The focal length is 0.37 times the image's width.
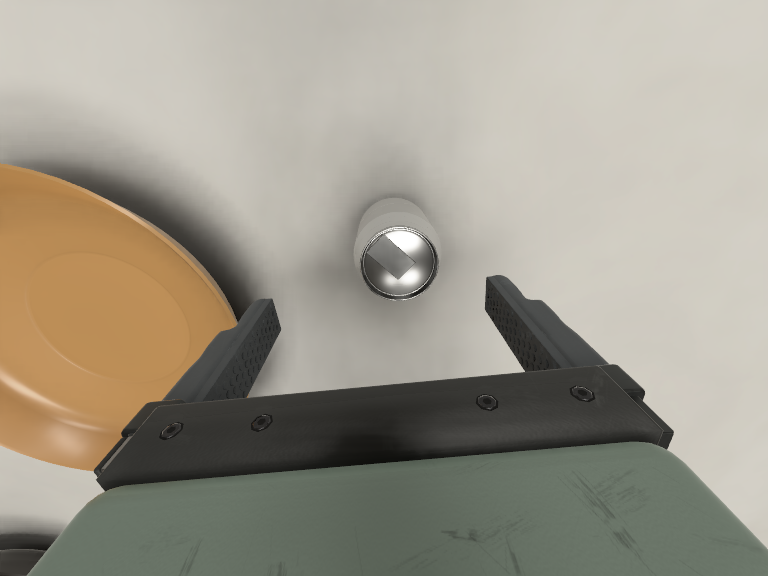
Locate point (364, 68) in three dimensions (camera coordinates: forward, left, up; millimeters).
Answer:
(193, 12, 138)

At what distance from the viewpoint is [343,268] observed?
0.820ft

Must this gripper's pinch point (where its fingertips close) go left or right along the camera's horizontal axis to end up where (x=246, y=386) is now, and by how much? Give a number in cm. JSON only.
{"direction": "left", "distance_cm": 5.4}

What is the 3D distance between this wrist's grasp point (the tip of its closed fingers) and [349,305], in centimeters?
10.5

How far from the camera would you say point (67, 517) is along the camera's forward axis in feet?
1.262

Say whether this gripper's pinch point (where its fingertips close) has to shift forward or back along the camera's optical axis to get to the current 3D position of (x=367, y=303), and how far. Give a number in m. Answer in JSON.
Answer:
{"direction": "forward", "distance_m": 0.100}

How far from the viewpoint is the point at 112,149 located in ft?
0.689

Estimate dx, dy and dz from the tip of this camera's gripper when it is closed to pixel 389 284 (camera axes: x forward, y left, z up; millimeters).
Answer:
(11, -5, 10)

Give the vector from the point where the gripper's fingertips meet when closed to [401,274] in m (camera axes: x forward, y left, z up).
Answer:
(0.007, -0.012, 0.016)

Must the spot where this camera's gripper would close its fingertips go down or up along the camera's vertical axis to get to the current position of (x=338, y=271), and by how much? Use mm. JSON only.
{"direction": "up", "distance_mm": 22}

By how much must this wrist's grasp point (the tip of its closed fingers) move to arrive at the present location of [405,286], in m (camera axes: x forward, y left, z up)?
(0.011, -0.014, 0.009)

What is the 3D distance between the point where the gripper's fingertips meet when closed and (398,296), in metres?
0.018

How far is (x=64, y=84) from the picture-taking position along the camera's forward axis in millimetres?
194

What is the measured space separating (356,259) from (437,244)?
0.047 meters

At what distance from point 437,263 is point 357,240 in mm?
47

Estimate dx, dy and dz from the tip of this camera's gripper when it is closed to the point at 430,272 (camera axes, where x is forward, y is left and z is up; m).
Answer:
(0.008, -0.028, 0.017)

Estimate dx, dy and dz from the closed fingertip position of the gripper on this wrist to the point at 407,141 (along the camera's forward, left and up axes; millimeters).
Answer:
(47, -18, 109)

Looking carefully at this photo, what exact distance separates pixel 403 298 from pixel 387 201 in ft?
0.228

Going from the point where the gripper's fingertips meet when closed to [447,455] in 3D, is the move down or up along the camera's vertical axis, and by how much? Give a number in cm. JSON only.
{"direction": "down", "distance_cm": 2.4}

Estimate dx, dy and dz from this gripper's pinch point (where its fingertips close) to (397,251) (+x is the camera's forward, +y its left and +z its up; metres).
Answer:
(0.001, -0.009, 0.028)
